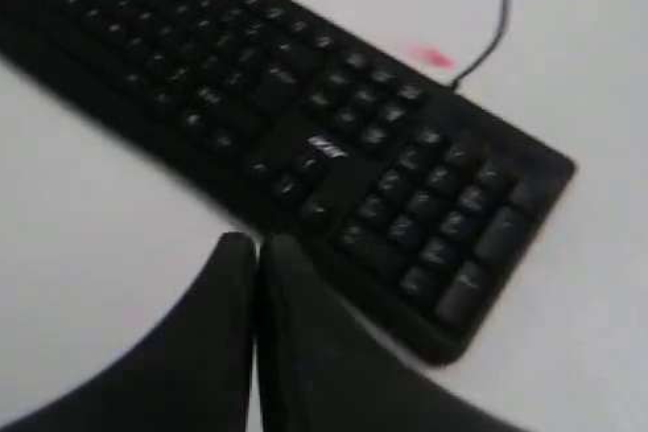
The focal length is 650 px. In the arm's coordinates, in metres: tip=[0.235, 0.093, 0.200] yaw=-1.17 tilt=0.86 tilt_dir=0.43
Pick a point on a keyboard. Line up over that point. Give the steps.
Keyboard: pixel (415, 197)
Going straight down, the gripper lands at: (255, 424)
Error right in the picture: about 0.085 m
Error up in the picture: about 0.110 m
Picture right, in the arm's axes = (cos(yaw), sin(yaw)) = (cos(-1.17), sin(-1.17)) = (0.390, -0.921)
Picture up, in the arm's axes = (-sin(yaw), cos(yaw)) = (0.921, 0.390)
Move = error right * picture right + error up * picture up = 0.085 * (0.390, -0.921) + 0.110 * (0.921, 0.390) = (0.134, -0.035) m
New position = tip + move = (0.235, 0.093) + (0.134, -0.035) = (0.369, 0.058) m
Length of the move = sqrt(0.134^2 + (-0.035)^2) = 0.138 m
Lined up already (within 0.02 m)? 0.138 >= 0.02, so no
